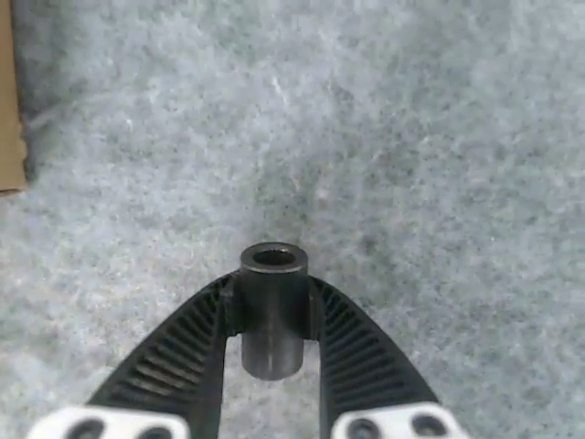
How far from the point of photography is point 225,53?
0.433ft

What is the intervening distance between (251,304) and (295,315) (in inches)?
0.51

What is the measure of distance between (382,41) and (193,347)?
10.6 cm

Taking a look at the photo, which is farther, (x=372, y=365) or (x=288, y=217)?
(x=288, y=217)

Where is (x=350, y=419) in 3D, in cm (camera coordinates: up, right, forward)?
(-3.6, 1.1, 7.3)

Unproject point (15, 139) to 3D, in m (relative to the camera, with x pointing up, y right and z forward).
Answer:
(0.025, -0.088, 0.135)

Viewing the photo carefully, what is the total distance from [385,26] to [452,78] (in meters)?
0.027

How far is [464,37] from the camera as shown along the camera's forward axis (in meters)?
0.131

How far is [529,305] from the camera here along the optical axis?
0.144 meters

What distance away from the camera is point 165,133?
13.6cm

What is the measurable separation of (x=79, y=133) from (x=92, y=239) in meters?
0.036

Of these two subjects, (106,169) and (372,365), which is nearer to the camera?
(372,365)

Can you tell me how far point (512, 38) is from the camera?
13.0 cm

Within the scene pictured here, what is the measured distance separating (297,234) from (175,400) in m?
0.071

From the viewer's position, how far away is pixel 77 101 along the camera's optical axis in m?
0.135

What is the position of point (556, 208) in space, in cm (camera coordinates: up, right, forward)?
(0.3, 8.9, 13.9)

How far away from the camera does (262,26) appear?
131mm

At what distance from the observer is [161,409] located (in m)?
0.079

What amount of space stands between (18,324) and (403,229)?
0.455 ft

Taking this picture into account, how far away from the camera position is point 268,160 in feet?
0.449
